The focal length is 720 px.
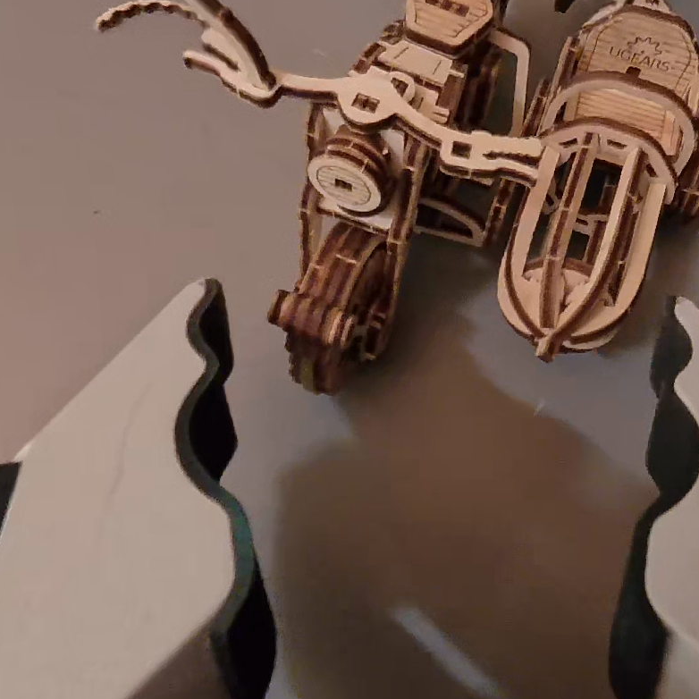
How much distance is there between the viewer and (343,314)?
13.9 centimetres

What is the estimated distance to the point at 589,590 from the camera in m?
0.154

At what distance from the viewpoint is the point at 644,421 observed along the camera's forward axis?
16.8cm

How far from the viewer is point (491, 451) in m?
0.166

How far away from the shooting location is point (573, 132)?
0.483 feet

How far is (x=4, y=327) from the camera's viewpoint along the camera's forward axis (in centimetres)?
18.0
